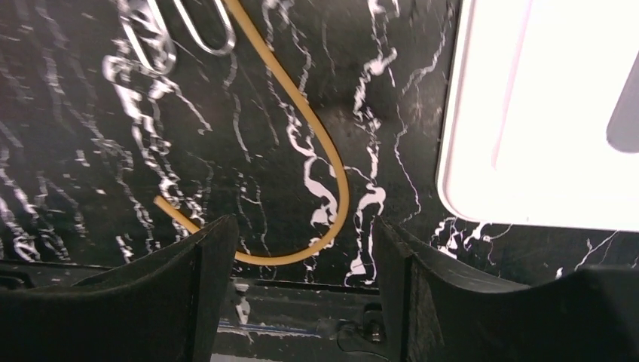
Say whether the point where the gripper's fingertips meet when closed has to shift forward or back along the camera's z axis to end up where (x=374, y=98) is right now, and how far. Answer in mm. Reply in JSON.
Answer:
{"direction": "forward", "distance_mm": 77}

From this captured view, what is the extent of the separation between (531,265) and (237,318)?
296 millimetres

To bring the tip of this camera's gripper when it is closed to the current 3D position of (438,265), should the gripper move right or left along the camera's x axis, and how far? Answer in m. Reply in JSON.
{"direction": "right", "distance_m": 0.039}

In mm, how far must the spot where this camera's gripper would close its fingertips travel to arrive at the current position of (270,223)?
149

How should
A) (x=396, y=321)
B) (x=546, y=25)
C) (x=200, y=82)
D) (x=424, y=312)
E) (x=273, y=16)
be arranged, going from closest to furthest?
(x=424, y=312), (x=396, y=321), (x=546, y=25), (x=273, y=16), (x=200, y=82)

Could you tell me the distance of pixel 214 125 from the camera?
25.6cm

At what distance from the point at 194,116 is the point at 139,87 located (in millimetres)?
46

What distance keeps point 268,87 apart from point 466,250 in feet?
0.674

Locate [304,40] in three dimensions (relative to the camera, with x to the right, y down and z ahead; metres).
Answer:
(-0.011, -0.095, 0.216)

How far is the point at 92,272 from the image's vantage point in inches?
14.58

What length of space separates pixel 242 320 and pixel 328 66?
28.7 centimetres

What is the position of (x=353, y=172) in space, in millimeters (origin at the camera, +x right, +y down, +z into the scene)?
(26, -9, 255)

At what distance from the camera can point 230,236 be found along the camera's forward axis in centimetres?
13.8

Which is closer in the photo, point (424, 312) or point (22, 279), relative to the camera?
point (424, 312)

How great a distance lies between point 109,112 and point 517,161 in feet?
1.023

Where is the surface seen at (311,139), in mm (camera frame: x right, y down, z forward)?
(-6, -34, 248)

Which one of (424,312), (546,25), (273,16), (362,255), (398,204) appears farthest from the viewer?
(362,255)

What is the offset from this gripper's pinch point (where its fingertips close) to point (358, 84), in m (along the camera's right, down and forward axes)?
(0.034, -0.086, 0.074)

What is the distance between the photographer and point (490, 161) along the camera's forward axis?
219mm

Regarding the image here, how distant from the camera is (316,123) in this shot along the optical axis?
0.239 meters

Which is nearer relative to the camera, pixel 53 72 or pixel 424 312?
pixel 424 312

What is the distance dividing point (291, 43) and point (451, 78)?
107 millimetres

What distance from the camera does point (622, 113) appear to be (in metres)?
0.191

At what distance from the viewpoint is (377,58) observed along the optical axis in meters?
0.214

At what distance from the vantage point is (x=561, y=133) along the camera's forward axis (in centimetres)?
20.2

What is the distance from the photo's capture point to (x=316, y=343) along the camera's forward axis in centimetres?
35.8

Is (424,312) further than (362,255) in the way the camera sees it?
No
